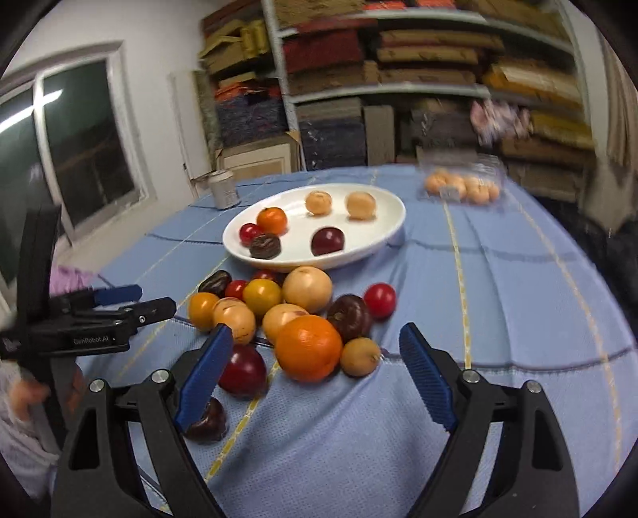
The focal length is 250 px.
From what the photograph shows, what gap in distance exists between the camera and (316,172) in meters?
0.678

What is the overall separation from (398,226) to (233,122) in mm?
1697

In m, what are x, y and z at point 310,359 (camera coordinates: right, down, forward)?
(-0.003, 0.061, 0.147)

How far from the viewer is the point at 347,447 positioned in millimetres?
120

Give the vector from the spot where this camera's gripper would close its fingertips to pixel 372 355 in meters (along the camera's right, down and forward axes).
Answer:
(0.039, 0.028, 0.028)

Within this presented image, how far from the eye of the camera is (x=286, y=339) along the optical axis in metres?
0.153

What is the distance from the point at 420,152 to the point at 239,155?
1.128 meters

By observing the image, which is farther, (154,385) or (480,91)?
(480,91)

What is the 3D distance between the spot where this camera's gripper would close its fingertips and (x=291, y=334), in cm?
3.1

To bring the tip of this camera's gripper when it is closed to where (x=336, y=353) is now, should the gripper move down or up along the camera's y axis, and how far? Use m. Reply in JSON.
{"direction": "down", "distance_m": 0.025}

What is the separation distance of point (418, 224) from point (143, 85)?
1.689 metres

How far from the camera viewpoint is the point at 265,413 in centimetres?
14.9

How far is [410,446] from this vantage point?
111 millimetres

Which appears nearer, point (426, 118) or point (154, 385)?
point (154, 385)

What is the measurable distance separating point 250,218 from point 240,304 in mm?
229

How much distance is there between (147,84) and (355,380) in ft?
5.845

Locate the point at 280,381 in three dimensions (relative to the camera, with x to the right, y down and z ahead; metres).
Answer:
(-0.026, 0.092, 0.171)

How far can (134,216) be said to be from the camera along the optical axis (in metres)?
1.130

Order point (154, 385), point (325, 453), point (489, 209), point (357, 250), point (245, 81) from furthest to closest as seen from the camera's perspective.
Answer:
point (245, 81) > point (489, 209) > point (357, 250) > point (325, 453) > point (154, 385)

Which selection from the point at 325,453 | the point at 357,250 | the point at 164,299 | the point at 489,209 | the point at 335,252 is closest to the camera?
the point at 325,453

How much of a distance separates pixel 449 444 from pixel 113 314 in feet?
0.626

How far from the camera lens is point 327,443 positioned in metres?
0.124

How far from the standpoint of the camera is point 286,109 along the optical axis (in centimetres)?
128.2

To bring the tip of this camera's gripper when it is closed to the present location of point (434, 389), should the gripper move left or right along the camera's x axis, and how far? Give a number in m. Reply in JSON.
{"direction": "right", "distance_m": 0.041}

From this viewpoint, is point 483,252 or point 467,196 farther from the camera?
point 467,196

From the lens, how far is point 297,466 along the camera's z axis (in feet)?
0.369

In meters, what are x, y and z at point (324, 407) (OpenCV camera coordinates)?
(0.006, 0.100, 0.148)
